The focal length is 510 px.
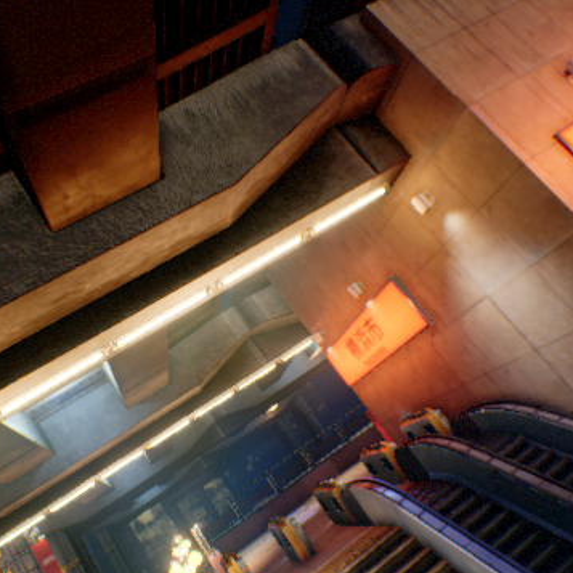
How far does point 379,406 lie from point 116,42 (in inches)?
633

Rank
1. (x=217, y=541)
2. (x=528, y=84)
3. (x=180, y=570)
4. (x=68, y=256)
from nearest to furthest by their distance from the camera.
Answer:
1. (x=68, y=256)
2. (x=180, y=570)
3. (x=528, y=84)
4. (x=217, y=541)

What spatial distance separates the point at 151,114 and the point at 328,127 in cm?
523

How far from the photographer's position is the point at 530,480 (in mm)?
10457

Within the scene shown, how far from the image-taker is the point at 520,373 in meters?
12.7

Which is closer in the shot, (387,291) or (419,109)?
(419,109)

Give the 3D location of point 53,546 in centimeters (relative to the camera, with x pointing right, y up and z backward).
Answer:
(-1792, -1999, -3615)

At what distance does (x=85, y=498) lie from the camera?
111 feet

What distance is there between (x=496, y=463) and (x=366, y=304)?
20.5 feet

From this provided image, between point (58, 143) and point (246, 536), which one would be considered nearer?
point (58, 143)

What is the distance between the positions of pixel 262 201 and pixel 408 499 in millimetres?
6945

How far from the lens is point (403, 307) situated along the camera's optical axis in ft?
48.5

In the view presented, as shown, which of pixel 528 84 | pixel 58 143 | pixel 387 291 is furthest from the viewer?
pixel 387 291

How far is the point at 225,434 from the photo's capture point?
43481mm

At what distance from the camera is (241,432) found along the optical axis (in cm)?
6790

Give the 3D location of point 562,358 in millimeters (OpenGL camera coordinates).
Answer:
(5639, -1552, -11539)

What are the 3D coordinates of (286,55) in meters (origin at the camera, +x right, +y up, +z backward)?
(-0.09, 4.59, -10.72)

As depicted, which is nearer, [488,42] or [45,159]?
[45,159]

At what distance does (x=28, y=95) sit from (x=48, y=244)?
2.74 m

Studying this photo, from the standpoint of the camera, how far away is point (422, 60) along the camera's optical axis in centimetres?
1080

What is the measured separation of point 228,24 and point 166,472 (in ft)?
126

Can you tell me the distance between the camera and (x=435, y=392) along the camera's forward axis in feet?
52.3

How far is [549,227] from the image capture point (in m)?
10.3
